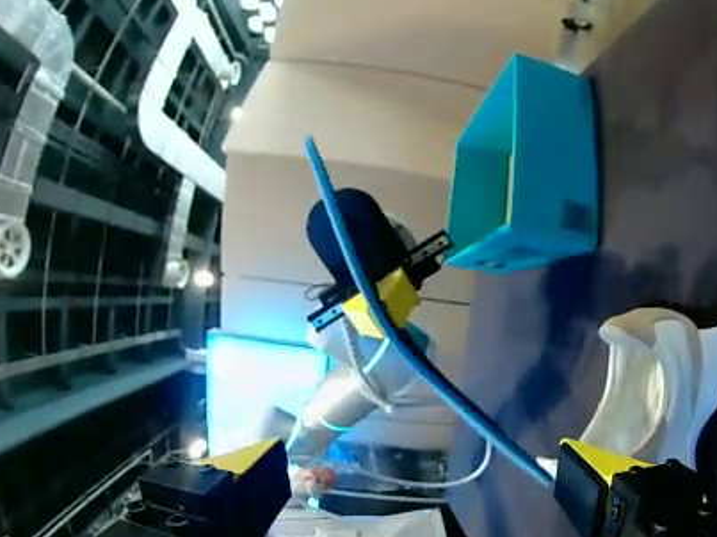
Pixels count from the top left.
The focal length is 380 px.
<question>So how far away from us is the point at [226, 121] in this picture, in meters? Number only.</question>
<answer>6.32</answer>
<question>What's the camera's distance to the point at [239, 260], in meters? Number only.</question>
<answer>2.04</answer>
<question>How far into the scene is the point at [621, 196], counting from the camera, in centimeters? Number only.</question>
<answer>39</answer>
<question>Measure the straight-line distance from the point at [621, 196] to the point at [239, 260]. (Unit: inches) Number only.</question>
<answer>76</answer>
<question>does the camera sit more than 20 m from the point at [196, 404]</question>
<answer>No.</answer>
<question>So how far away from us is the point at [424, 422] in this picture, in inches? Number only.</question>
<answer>81</answer>
